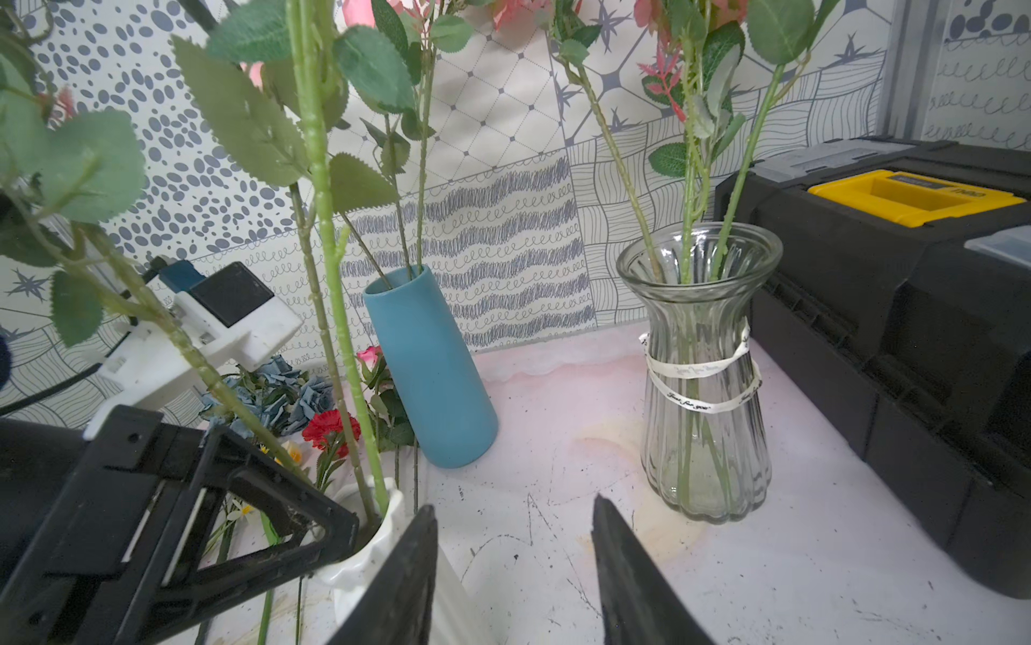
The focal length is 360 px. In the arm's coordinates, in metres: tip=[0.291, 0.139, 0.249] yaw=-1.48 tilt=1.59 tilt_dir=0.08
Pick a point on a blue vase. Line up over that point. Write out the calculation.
Blue vase: pixel (438, 384)
Where the gripper would land: below the image
Gap right in the image ≈ -0.113 m
Gap up in the image ≈ 0.248 m
Image right, in the arm's axes = (cos(yaw), sin(yaw)) = (cos(-1.48), sin(-1.48)) = (0.091, -0.996)
Image up, in the arm's axes = (-sin(yaw), cos(yaw)) = (0.996, 0.091)
Move = gap right * image right + gap up * image up = -0.113 * (0.091, -0.996) + 0.248 * (0.996, 0.091) = (0.237, 0.135) m
Goal = tip + move = (0.291, 0.139) + (0.237, 0.135) = (0.528, 0.274) m
Distance to move = sqrt(0.237^2 + 0.135^2) = 0.273 m
Already lined up (within 0.02 m)? 0.273 >= 0.02, so no
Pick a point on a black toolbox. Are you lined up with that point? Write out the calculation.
Black toolbox: pixel (893, 316)
Where the gripper would land: below the image
Gap right in the image ≈ 0.240 m
Gap up in the image ≈ 0.156 m
Image right, in the arm's axes = (cos(yaw), sin(yaw)) = (cos(-1.48), sin(-1.48)) = (0.091, -0.996)
Image up, in the arm's axes = (-sin(yaw), cos(yaw)) = (0.996, 0.091)
Move = gap right * image right + gap up * image up = 0.240 * (0.091, -0.996) + 0.156 * (0.996, 0.091) = (0.177, -0.225) m
Goal = tip + move = (0.291, 0.139) + (0.177, -0.225) = (0.468, -0.086) m
Distance to move = sqrt(0.177^2 + (-0.225)^2) = 0.286 m
Lined up (within 0.02 m)? 0.286 >= 0.02, so no
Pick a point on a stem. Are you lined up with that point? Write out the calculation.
Stem: pixel (585, 81)
Where the gripper would land: below the image
Gap right in the image ≈ 0.087 m
Gap up in the image ≈ 0.262 m
Image right, in the arm's axes = (cos(yaw), sin(yaw)) = (cos(-1.48), sin(-1.48)) = (0.091, -0.996)
Image up, in the arm's axes = (-sin(yaw), cos(yaw)) = (0.996, 0.091)
Move = gap right * image right + gap up * image up = 0.087 * (0.091, -0.996) + 0.262 * (0.996, 0.091) = (0.269, -0.063) m
Goal = tip + move = (0.291, 0.139) + (0.269, -0.063) = (0.560, 0.076) m
Distance to move = sqrt(0.269^2 + (-0.063)^2) = 0.276 m
Lined up (within 0.02 m)? 0.276 >= 0.02, so no
